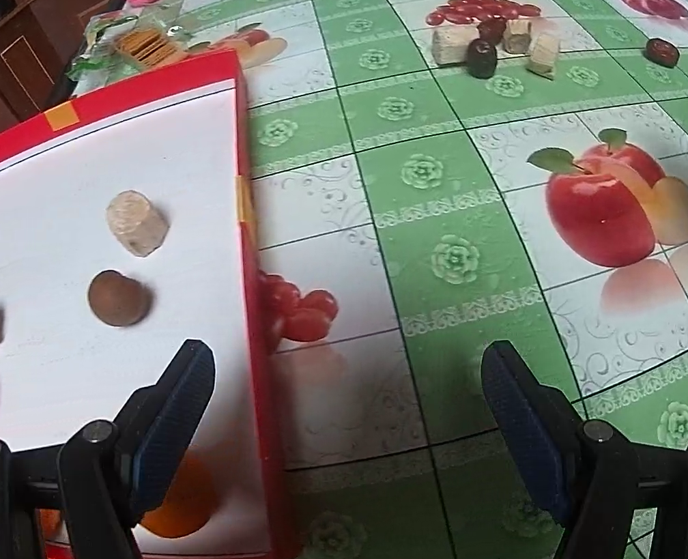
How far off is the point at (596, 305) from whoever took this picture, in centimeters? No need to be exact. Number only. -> 15
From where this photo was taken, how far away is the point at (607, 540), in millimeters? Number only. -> 47
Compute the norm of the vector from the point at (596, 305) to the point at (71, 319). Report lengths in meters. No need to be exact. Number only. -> 0.23
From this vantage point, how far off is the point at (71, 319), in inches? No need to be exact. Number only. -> 7
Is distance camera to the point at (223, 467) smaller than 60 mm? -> nope
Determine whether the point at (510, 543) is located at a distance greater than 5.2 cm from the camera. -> yep
